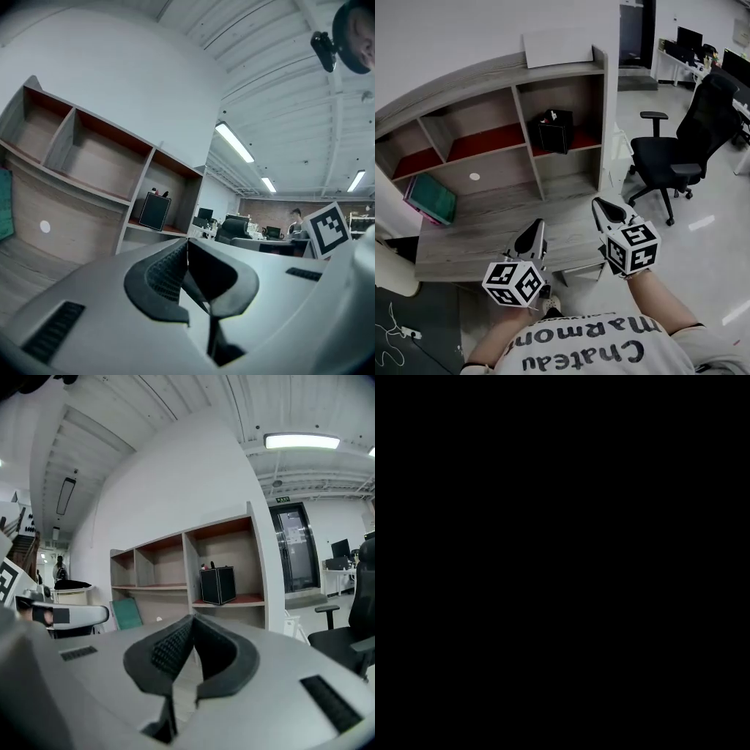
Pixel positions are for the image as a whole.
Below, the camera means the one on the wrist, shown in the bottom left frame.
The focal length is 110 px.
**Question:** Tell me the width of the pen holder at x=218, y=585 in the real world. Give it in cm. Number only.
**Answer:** 11.6

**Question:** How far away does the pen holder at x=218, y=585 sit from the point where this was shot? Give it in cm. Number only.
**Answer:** 32.5

